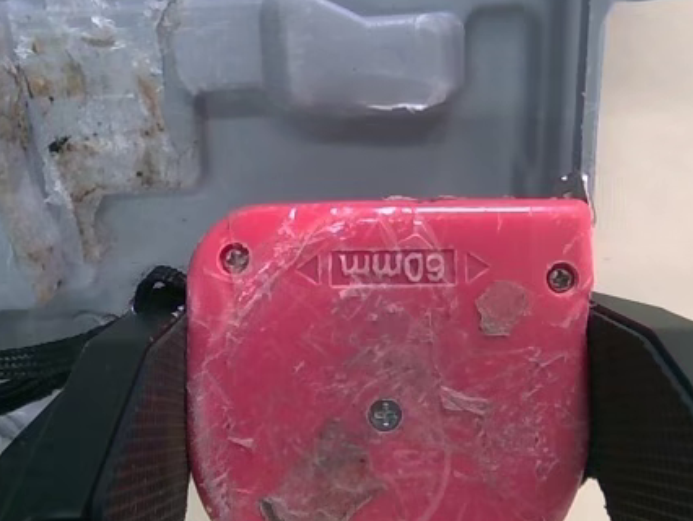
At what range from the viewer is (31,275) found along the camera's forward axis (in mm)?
116

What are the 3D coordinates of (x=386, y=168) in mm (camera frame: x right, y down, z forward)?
(8, -18, 129)

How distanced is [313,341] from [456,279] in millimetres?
21

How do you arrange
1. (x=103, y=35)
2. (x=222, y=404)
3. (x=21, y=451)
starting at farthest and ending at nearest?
(x=103, y=35) > (x=222, y=404) > (x=21, y=451)

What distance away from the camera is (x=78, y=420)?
65 mm

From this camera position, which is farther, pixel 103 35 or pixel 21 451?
pixel 103 35

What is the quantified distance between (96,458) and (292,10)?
7.7 cm

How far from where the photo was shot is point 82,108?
11.6 centimetres

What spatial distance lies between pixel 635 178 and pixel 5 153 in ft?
0.41

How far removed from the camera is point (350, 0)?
113 mm

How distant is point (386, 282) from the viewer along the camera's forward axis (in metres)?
0.09

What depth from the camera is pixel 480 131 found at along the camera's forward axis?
12.7 centimetres

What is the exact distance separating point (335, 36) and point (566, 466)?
2.97 inches

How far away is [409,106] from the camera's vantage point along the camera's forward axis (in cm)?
11.2

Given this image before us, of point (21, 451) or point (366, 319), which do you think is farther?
point (366, 319)

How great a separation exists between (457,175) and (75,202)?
7.5 cm

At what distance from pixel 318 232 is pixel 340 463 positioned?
0.03 m

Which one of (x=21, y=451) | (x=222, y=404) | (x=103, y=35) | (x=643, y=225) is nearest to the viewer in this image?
(x=21, y=451)

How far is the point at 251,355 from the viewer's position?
0.09 m

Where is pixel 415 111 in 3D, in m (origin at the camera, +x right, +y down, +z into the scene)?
(0.012, -0.026, 0.113)

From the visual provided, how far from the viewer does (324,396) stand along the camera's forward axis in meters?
0.09

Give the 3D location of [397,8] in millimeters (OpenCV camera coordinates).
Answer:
(9, -44, 115)
